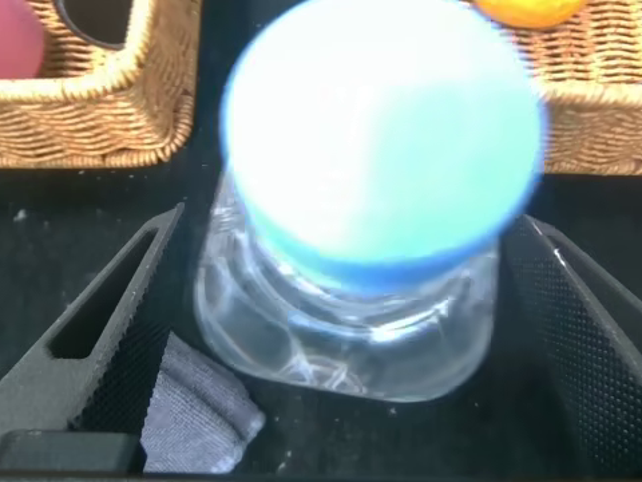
Input: The point at (x=47, y=212) from the point at (x=288, y=453), distance (meters)?
Output: Approximately 0.168 m.
Input: depth of the point at (x=288, y=453)
[meters]
Output: Approximately 0.189 m.
Input: From the camera, how far is the point at (x=146, y=253) (meters)?
Output: Approximately 0.105 m.
Input: What is the depth value of the point at (x=625, y=226) (meters)?
Output: Approximately 0.215 m.
Input: Less than 0.15 m from the camera: is that where the point at (x=39, y=154) is? True or false?
Output: False.
